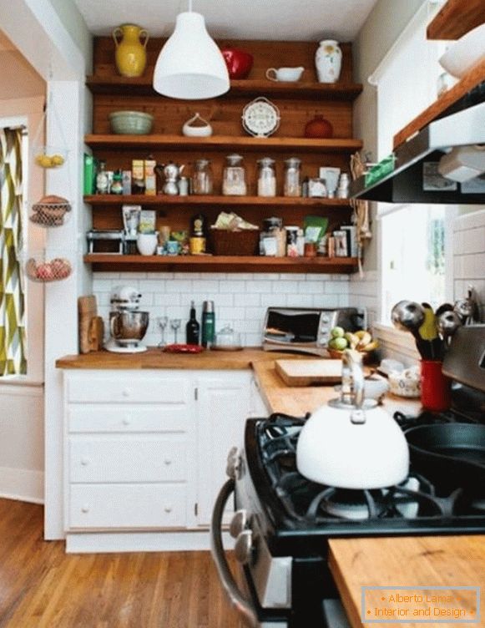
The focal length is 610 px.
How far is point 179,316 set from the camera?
3680 millimetres

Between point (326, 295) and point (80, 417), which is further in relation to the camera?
point (326, 295)

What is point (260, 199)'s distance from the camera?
336cm

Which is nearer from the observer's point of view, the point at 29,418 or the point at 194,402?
the point at 194,402

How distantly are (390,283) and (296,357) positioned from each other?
60cm

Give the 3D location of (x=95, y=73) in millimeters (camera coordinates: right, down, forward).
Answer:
(-852, -1392, 3553)

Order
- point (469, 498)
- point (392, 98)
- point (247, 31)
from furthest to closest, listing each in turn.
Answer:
point (247, 31), point (392, 98), point (469, 498)

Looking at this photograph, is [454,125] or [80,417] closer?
[454,125]

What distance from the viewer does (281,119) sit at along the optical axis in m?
3.65

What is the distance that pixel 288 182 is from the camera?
11.5ft

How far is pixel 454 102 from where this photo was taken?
1.31 m

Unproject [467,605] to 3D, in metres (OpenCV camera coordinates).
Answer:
(0.26, 0.33, 0.70)

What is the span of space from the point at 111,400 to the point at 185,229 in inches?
46.7

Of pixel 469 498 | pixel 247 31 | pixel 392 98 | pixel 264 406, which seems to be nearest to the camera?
pixel 469 498

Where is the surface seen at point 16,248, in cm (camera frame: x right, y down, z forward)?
(-140, -41, 380)

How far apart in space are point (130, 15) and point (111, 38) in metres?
0.34

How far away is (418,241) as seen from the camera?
2760 millimetres

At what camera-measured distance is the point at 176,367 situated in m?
2.96

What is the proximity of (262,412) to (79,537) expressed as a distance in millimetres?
1233

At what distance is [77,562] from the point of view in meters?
2.88

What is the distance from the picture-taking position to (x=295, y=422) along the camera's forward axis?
1.55 m

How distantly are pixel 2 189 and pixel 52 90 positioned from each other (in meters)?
0.90

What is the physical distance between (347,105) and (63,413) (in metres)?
2.38
